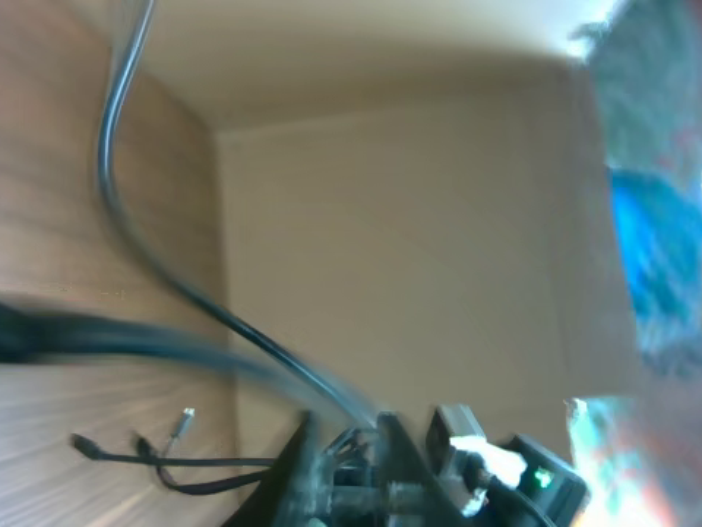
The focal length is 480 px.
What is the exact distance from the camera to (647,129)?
2011 mm

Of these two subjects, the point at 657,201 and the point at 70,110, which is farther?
the point at 657,201

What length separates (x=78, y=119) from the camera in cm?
58.7

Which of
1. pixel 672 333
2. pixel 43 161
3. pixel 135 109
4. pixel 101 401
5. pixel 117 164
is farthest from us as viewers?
pixel 672 333

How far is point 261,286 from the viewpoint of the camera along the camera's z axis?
39.71 inches

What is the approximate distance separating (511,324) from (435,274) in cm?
17.9

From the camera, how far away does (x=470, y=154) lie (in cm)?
97.2

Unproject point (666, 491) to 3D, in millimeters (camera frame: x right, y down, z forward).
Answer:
(1466, 1058, 2159)

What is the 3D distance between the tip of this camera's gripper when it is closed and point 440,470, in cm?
28.3

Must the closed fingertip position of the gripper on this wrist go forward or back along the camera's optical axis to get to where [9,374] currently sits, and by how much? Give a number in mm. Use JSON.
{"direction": "forward", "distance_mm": 353}

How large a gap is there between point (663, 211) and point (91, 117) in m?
2.106

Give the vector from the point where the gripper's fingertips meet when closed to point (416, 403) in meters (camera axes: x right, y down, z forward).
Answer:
(0.130, 0.245, 0.848)

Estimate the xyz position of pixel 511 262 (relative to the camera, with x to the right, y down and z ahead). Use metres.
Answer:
(0.322, -0.001, 0.947)

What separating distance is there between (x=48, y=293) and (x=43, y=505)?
0.213 metres

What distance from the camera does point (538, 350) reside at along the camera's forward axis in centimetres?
92.4

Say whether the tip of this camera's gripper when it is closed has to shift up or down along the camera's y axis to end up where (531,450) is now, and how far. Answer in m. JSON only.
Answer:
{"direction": "down", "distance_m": 0.120}

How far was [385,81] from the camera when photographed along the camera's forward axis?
902mm

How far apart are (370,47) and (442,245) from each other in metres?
0.399

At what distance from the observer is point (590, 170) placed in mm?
941

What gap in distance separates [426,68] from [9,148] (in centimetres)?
67.2

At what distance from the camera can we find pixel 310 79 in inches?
33.90

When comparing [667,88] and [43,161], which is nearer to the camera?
[43,161]

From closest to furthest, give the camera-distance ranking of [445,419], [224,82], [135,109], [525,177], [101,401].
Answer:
[445,419] < [101,401] < [135,109] < [224,82] < [525,177]

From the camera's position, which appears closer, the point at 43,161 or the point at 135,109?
the point at 43,161

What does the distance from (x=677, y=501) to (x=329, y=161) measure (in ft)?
7.463

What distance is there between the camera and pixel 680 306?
1913 mm

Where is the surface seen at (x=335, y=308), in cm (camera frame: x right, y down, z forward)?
(-3.1, 9.2, 98.3)
